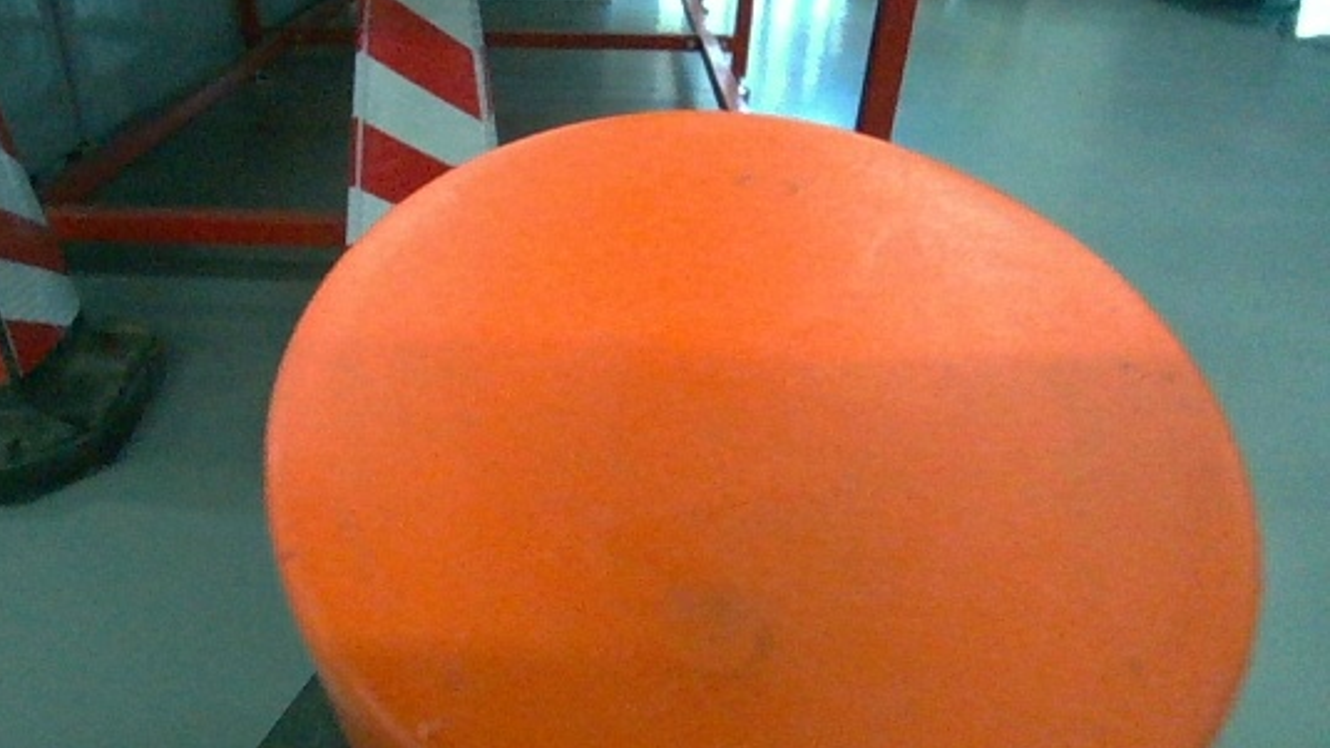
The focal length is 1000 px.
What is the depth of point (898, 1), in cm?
118.6
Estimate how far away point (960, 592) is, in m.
0.071
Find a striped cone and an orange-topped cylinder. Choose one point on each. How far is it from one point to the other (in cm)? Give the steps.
Striped cone: at (421, 95), depth ≈ 98.2 cm
Orange-topped cylinder: at (764, 523), depth ≈ 7.4 cm
Difference in the image plane ≈ 35.5 cm
Depth difference = 98.2 - 7.4 = 90.8 cm
Total distance = sqrt(difference in the image plane^2 + depth difference^2) = sqrt(35.5^2 + 90.8^2) = 97.5 cm
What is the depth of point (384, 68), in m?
0.969
